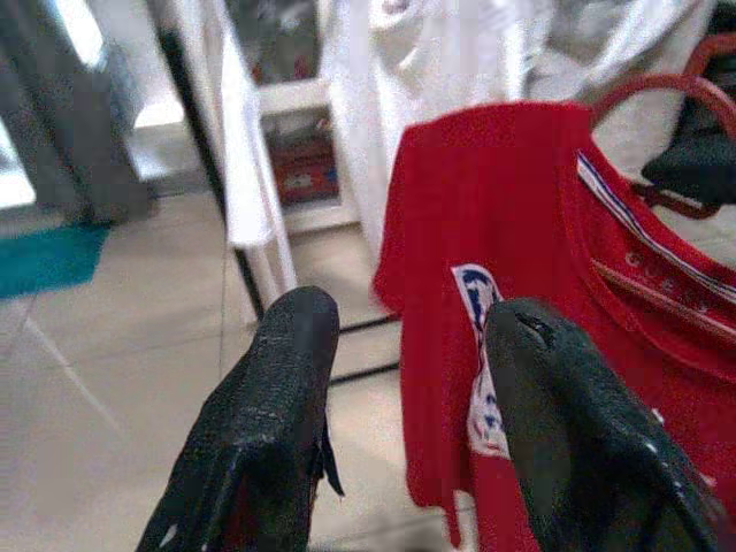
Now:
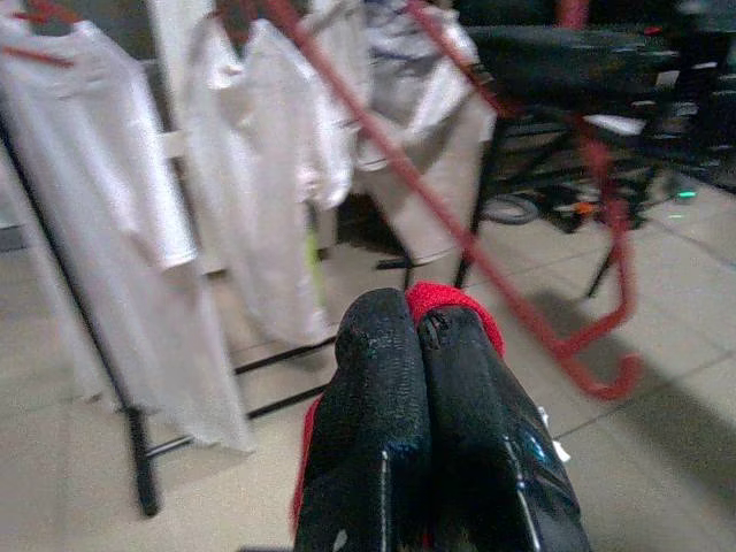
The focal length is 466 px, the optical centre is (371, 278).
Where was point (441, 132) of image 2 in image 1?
[634, 69]
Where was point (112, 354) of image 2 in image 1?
[263, 298]
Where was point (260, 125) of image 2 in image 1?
[425, 65]
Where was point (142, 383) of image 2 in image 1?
hidden
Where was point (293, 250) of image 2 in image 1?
hidden
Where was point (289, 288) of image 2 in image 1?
hidden
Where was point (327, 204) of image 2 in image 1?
hidden
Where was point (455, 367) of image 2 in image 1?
on the gripper
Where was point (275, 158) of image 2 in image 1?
[437, 101]
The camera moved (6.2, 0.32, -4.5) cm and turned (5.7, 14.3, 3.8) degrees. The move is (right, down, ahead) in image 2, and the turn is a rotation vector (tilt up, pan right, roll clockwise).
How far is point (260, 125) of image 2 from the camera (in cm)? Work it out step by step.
Match in image 1: (425, 65)
Lens distortion: small
Corrected for the turn = (425, 65) rotated by (-5.7, -14.3, -3.8) degrees = (296, 119)
Parallax in x = 296 − 260 = 36 px
Pixels from centre = 296 − 371 = -75 px
Depth = (focal length × move right − pixels from centre × move ahead) / parallax = (466 × 6.2 − (-75) × (-4.5)) / 36 = (2889.2 − 337.5) / 36 = 2551.7 / 36 = 70.9 cm
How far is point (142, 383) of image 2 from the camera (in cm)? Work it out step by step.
Match in image 1: hidden, so can't triangulate
Estimated depth ≈ 89.3 cm
